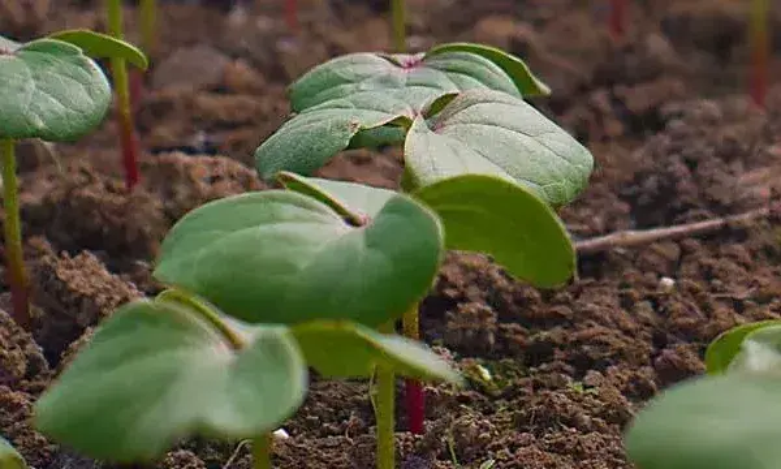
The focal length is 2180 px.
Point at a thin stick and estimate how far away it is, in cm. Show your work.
Location: (667, 233)
Edges: (575, 246), (771, 213)
Size in pixels = √((771 - 575)² + (246 - 213)²) = 199 px
Actual size ≈ 3.6 cm
Distance from the camera = focal length × actual size / size in pixels = 2180 × 3.6 / 199 = 39.4 cm
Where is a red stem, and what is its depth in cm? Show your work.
Location: (413, 383)
Edges: (410, 308), (417, 434)
Size in pixels = √((417 - 410)² + (434 - 308)²) = 126 px
Actual size ≈ 1.9 cm
Distance from the camera = focal length × actual size / size in pixels = 2180 × 1.9 / 126 = 32.9 cm
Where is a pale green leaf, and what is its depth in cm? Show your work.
Location: (171, 383)
Edges: (35, 407), (303, 365)
Size in pixels = √((303 - 35)² + (407 - 365)²) = 271 px
Actual size ≈ 3.0 cm
Distance from the camera = focal length × actual size / size in pixels = 2180 × 3.0 / 271 = 24.1 cm
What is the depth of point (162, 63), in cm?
48.5
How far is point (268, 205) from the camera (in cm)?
26.7
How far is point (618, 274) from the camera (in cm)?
38.4
